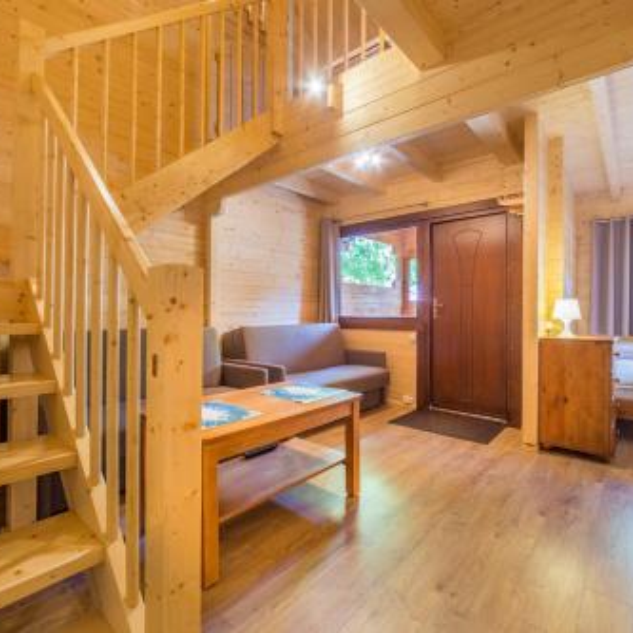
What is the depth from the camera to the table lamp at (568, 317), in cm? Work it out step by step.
Edges: (567, 297), (567, 336)
Actual size across the view ≈ 30.3 cm
Size in pixels = 336 - 297 = 39 px
Focal length ≈ 390 px
Depth = focal length · actual size / size in pixels = 390 · 30.3 / 39 = 303.0 cm
